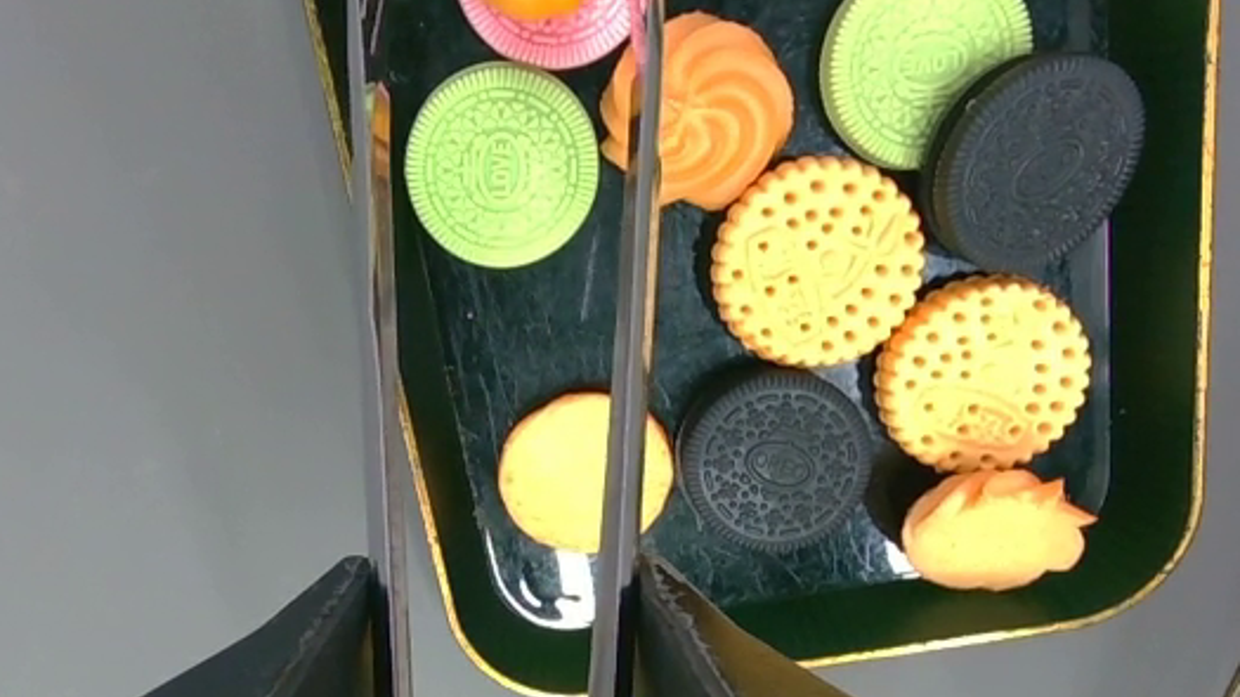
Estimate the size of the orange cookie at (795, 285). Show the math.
Physical size ≈ 4.7 cm
Endpoints: (741, 340), (896, 184)
Apparent size = √((896 - 741)² + (340 - 184)²) = 220 px
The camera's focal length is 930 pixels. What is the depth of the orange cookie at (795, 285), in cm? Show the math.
Distance from the camera = focal length · physical size / apparent size = 930 · 4.7 / 220 = 19.9 cm
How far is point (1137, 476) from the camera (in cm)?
22.5
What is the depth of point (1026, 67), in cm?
18.7
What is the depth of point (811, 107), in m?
0.209
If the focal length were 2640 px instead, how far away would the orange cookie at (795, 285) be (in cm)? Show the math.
Distance from the camera = focal length · physical size / apparent size = 2640 · 4.7 / 220 = 56.4 cm
